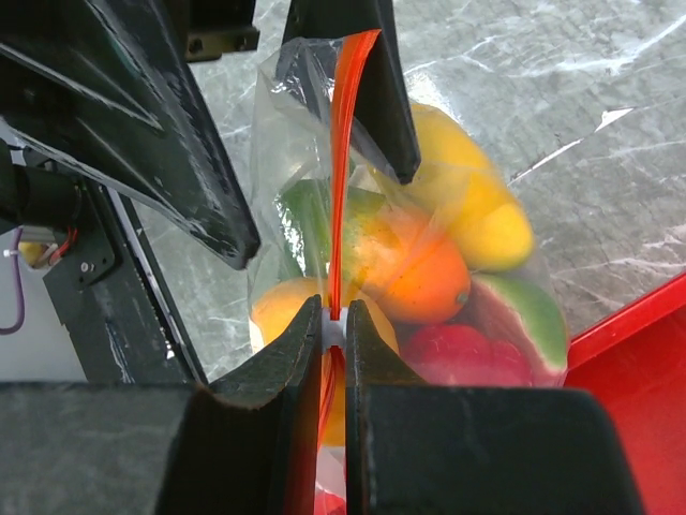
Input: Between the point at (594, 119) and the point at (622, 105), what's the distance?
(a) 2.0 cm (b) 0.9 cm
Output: a
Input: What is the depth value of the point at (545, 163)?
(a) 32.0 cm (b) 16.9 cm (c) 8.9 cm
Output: a
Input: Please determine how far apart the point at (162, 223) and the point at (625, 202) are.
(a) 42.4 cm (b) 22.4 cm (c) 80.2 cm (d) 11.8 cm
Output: a
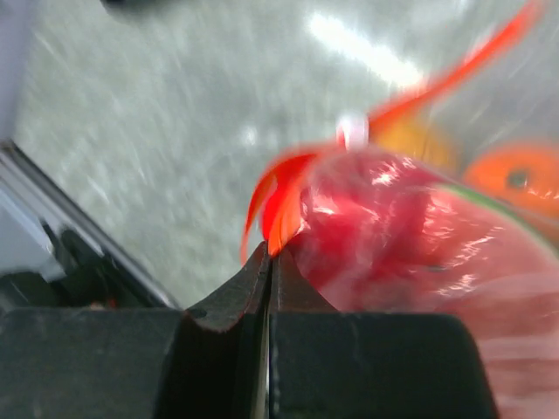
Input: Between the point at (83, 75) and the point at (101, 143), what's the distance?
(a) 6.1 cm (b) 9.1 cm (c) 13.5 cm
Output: b
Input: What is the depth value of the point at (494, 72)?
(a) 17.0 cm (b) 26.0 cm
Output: b
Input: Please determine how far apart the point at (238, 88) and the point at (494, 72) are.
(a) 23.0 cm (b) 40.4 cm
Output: a
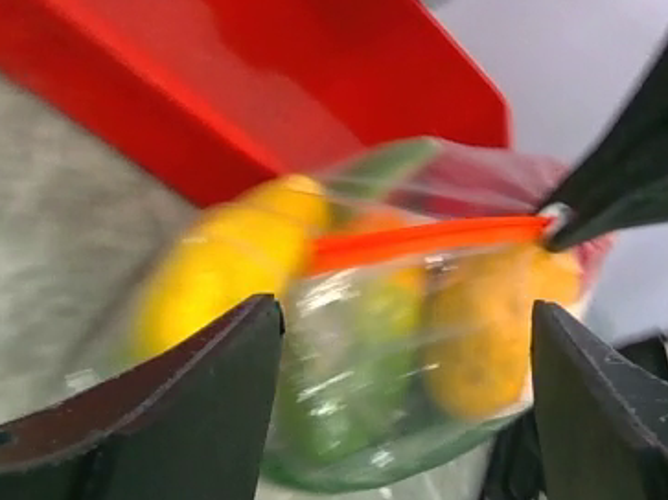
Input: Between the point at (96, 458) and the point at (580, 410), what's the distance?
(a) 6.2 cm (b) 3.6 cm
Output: a
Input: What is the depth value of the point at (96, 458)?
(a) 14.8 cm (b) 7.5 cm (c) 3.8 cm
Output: b
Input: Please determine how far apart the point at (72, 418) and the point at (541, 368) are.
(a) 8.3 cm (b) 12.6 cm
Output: a
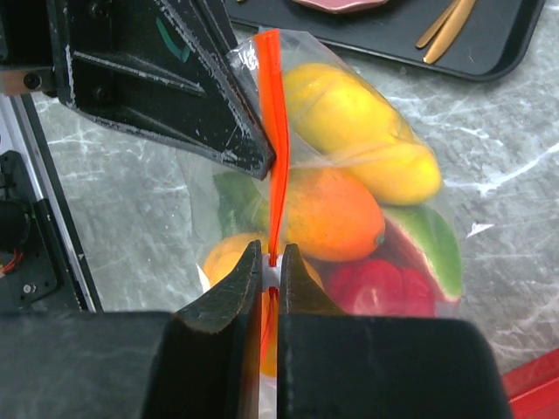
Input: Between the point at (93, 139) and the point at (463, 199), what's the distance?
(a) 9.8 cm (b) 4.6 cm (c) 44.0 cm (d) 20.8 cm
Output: c
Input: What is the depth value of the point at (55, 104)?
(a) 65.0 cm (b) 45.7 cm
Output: b
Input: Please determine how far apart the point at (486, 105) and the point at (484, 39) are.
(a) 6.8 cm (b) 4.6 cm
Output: a
